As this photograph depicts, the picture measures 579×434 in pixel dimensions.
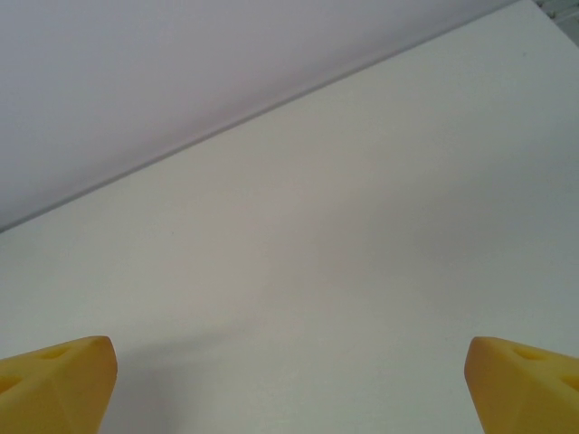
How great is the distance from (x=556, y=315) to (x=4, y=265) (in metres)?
0.91

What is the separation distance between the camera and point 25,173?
2.240 ft

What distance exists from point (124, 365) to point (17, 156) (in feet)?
1.58

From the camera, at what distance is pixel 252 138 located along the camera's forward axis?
0.53 metres

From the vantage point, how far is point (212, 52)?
1.615 feet

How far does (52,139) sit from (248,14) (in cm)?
41.6

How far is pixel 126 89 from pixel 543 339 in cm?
58.5

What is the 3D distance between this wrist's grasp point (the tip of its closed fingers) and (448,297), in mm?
222

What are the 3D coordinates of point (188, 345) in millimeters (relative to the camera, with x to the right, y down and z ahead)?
(-111, 140, 380)

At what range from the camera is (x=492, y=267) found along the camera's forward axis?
272 millimetres

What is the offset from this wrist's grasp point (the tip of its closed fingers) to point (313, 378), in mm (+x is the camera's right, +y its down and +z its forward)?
(18, 101, 204)

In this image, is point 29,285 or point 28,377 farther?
point 29,285

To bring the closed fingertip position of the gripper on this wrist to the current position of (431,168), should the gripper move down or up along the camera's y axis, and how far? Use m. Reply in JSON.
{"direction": "up", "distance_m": 0.083}

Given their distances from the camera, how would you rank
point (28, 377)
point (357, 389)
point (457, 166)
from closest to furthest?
point (28, 377) < point (357, 389) < point (457, 166)

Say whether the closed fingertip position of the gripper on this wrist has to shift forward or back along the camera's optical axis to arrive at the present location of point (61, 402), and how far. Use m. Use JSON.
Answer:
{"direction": "back", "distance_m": 0.021}

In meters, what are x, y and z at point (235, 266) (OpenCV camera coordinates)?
(-0.064, 0.057, 0.408)

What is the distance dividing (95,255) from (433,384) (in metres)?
0.53

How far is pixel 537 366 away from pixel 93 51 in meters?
0.58

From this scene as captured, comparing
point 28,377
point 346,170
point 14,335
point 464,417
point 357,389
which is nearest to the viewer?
point 28,377

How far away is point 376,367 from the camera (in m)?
0.28

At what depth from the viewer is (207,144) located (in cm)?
57.5

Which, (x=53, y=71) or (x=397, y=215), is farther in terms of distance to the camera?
(x=53, y=71)

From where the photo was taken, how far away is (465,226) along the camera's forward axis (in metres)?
0.30

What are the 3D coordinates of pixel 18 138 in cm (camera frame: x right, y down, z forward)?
(-47.5, -13.6, 60.9)

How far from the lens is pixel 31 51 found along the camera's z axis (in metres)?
0.48

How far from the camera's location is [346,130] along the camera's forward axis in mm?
438

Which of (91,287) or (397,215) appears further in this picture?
(91,287)
